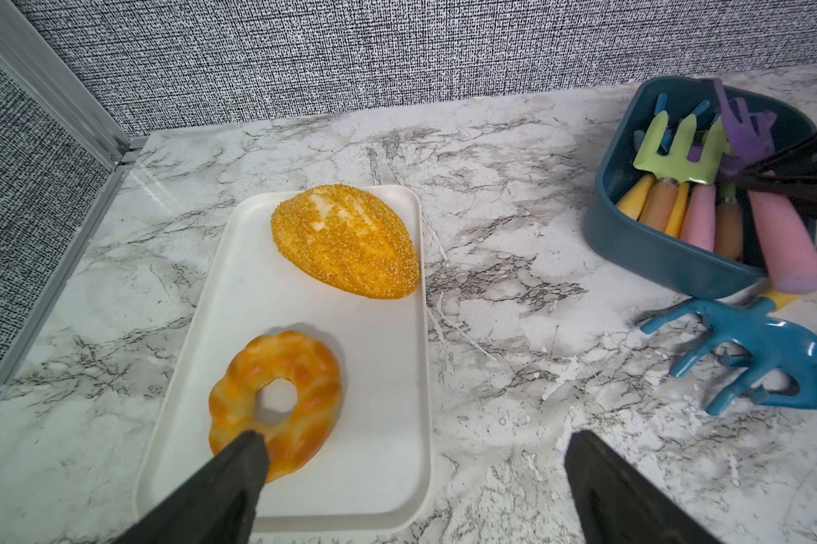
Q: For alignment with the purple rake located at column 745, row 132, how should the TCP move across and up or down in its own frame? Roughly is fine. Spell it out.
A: right thirty-two centimetres; up six centimetres
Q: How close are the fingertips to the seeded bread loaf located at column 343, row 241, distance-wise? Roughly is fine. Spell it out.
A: twenty-one centimetres
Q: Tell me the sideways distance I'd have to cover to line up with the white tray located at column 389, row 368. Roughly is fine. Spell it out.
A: left two centimetres
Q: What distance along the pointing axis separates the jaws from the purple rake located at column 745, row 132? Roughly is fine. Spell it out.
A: twenty-seven centimetres
